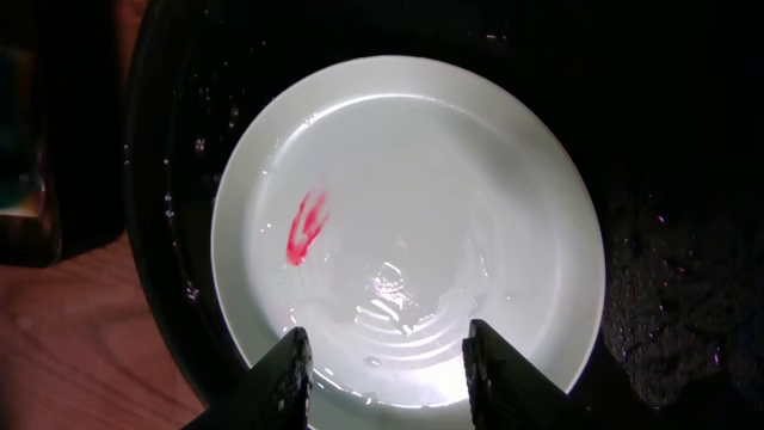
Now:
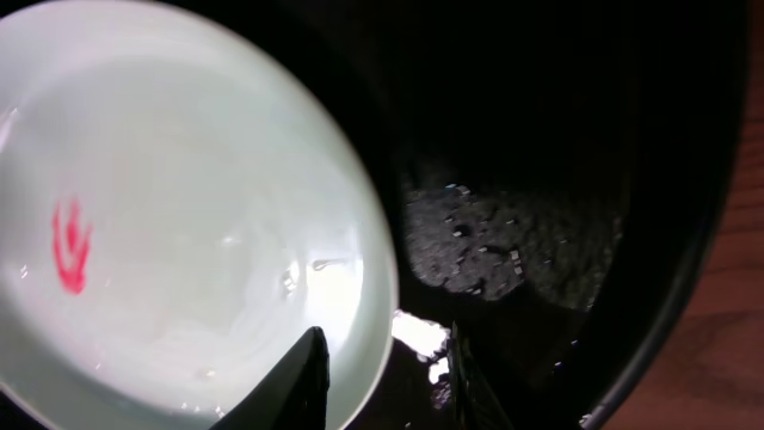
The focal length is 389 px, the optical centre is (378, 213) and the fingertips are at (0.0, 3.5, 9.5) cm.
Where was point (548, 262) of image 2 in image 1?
[756, 359]
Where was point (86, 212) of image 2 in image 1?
[329, 203]
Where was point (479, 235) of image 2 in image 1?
[685, 313]
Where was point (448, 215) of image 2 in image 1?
[657, 287]
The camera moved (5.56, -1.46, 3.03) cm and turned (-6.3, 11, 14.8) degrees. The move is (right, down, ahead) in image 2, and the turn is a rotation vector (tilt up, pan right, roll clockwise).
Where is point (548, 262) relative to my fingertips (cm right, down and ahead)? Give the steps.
In image 1: (756, 359)
Lens distortion: small
Corrected for the turn = (756, 359) rotated by (6.3, -11, -14.8) degrees = (642, 220)
Parallax in x = 642 - 548 = 94 px
Pixels from centre = 642 - 378 = 264 px
Depth = (focal length · move right - pixels from centre · move ahead) / parallax = (389 · 5.56 - 264 · 3.03) / 94 = (2162.84 - 799.92) / 94 = 1362.92 / 94 = 14.5 cm
Right of the camera = (x - centre x) · depth / focal length = (548 - 378) · 14.5 / 389 = 6.3 cm
Down from the camera = (y - centre y) · depth / focal length = (262 - 213) · 14.5 / 389 = 1.8 cm
From the fingertips = (right, down, depth) - fingertips = (6.3, 1.8, 14.5) - (0.0, 3.5, 9.5) = (6.3, -1.7, 5.0) cm
Between the fingers? no
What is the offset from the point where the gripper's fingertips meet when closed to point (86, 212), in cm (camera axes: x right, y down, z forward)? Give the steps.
In image 1: (329, 203)
Lens distortion: small
Corrected for the turn = (329, 203) rotated by (6.3, -11, -14.8) degrees = (244, 182)
Parallax in x = 244 - 86 = 158 px
Pixels from centre = 244 - 378 = -134 px
Depth = (focal length · move right - pixels from centre · move ahead) / parallax = (389 · 5.56 - (-134) · 3.03) / 158 = (2162.84 - (-406.02)) / 158 = 2568.86 / 158 = 16.3 cm
Right of the camera ≈ -12.4 cm
Down from the camera ≈ -0.1 cm
From the fingertips = (right, down, depth) - fingertips = (-12.4, -0.1, 16.3) - (0.0, 3.5, 9.5) = (-12.4, -3.6, 6.8) cm
Between the fingers? no
